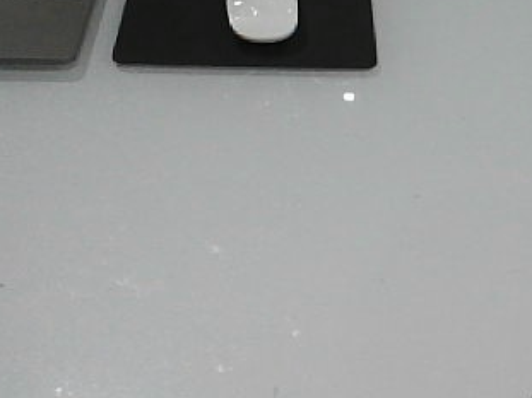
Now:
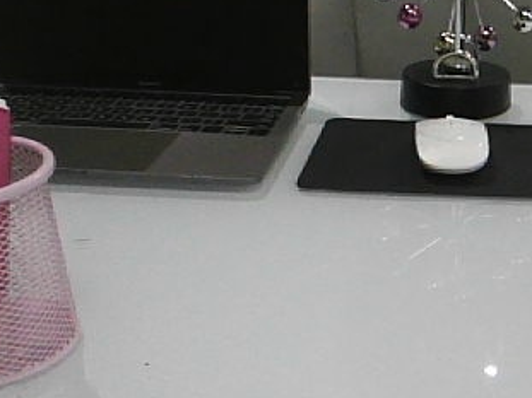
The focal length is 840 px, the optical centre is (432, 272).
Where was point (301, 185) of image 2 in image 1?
[118, 59]
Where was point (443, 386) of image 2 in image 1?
[261, 288]
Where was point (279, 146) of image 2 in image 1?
[90, 5]
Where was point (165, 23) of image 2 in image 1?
out of view
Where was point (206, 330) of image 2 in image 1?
[50, 244]
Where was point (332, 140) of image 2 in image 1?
[143, 0]
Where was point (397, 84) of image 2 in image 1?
out of view
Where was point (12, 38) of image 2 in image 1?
out of view
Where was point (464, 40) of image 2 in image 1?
out of view
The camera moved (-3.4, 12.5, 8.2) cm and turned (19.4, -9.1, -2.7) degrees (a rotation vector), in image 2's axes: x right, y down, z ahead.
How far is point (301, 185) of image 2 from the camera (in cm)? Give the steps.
Same point in image 1: (118, 59)
Lens distortion: small
With the camera's turn undone = (118, 59) rotated by (-19.4, 9.1, 2.7) degrees = (273, 341)
Disparity in y = 341 - 185 = 156 px
Pixels from centre = 341 - 272 = 69 px
Depth = (focal length × move down - pixels from centre × move ahead) / disparity = (840 × 12.5 - 69 × 8.2) / 156 = (10500 - 565.8) / 156 = 9934.2 / 156 = 63.7 cm
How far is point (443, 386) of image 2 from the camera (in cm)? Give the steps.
Same point in image 1: (261, 288)
Lens distortion: small
With the camera's turn undone = (261, 288) rotated by (-19.4, 9.1, 2.7) degrees = (384, 577)
Disparity in y = 577 - 386 = 191 px
Pixels from centre = 577 - 272 = 305 px
Depth = (focal length × move down - pixels from centre × move ahead) / disparity = (840 × 12.5 - 305 × 8.2) / 191 = (10500 - 2501) / 191 = 7999 / 191 = 41.9 cm
